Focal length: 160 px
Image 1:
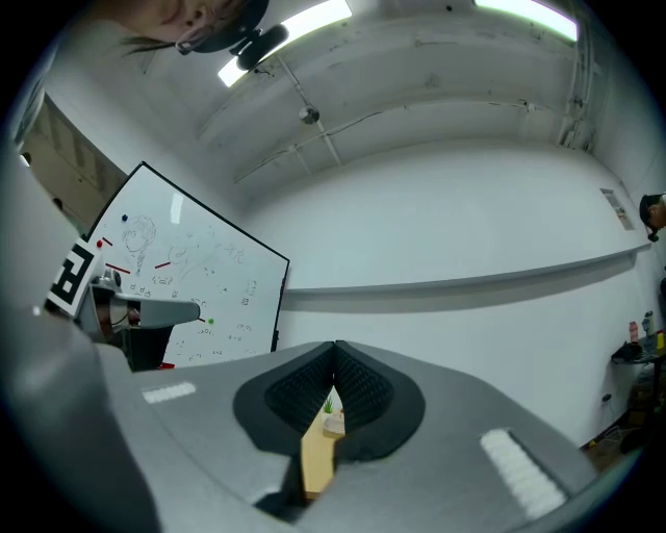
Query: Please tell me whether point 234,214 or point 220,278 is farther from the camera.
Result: point 234,214
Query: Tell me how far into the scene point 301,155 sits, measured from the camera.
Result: 1.62 metres
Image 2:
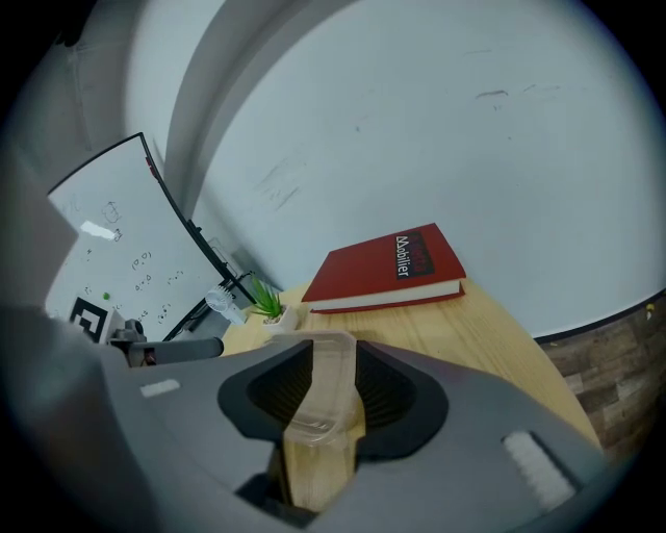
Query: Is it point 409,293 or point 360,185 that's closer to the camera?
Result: point 409,293
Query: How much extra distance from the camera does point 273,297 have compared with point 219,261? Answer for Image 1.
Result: 0.29 metres
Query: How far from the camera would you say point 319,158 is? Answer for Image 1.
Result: 1.72 metres
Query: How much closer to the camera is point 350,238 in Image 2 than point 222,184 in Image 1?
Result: 1.45 metres
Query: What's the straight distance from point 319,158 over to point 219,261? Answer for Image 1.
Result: 1.66 metres
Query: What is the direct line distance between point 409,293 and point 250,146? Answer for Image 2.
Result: 0.61 metres
